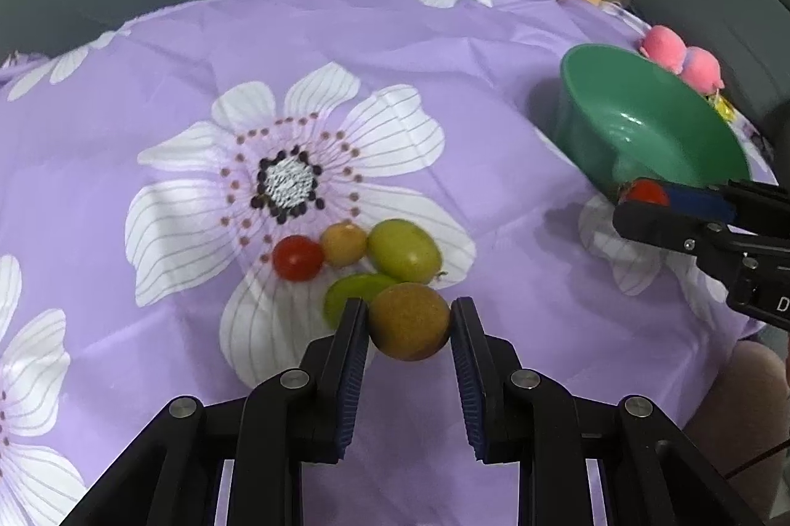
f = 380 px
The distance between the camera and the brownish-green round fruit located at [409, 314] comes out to 0.11 m.
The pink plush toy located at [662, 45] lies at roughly 0.52 m from the camera.
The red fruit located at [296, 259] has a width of 0.03 m.
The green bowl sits 0.35 m from the camera.
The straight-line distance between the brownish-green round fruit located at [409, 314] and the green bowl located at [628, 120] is 0.36 m.
